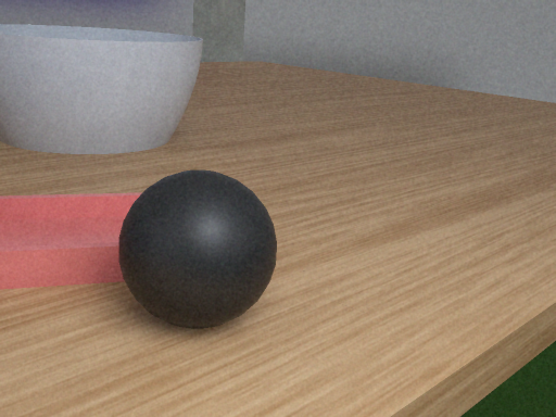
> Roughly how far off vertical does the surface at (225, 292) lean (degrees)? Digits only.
13
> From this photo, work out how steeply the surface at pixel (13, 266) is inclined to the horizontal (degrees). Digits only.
90
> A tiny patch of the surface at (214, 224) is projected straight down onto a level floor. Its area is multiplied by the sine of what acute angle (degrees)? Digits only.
39
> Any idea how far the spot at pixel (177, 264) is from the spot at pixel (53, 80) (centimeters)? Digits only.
34
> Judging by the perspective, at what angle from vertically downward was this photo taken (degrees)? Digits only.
73
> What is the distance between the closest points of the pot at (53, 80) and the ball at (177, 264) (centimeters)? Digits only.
28
